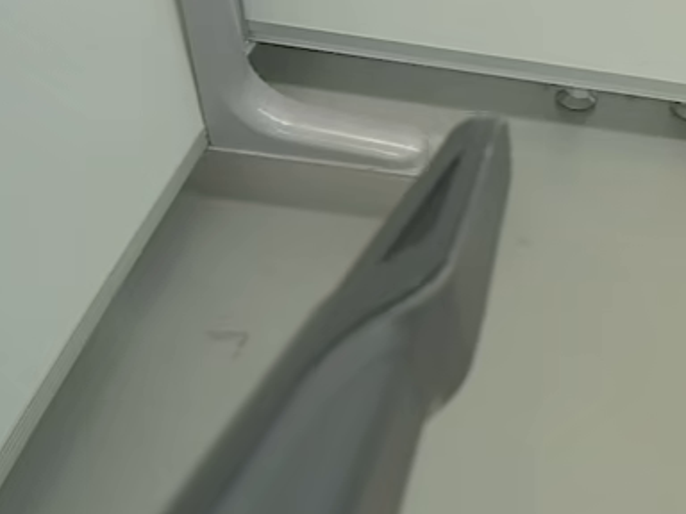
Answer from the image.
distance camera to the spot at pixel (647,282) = 66 centimeters.
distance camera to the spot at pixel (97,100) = 53 centimeters.
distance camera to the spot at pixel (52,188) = 51 centimeters.
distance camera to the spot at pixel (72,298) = 55 centimeters.
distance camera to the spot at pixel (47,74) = 48 centimeters.
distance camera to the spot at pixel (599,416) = 59 centimeters.
